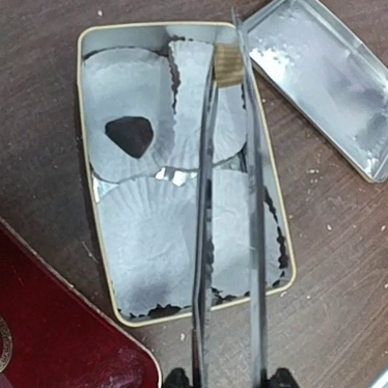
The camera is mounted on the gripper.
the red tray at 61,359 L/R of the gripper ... Left.
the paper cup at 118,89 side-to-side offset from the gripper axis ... Left: 82 mm.
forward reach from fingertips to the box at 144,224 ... 145 mm.
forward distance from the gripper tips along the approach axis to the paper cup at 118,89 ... 191 mm.
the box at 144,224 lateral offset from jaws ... Left: 58 mm.
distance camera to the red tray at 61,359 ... 206 mm.
